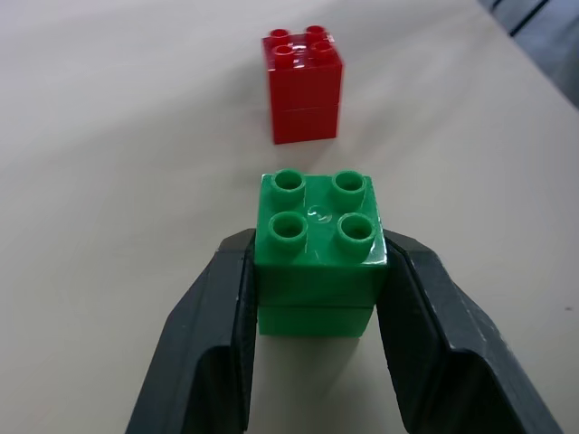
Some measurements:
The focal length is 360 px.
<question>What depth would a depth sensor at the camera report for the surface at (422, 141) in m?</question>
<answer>approx. 0.167 m</answer>
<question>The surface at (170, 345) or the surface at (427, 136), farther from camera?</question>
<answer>the surface at (427, 136)</answer>
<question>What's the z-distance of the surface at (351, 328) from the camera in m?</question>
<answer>approx. 0.094 m</answer>
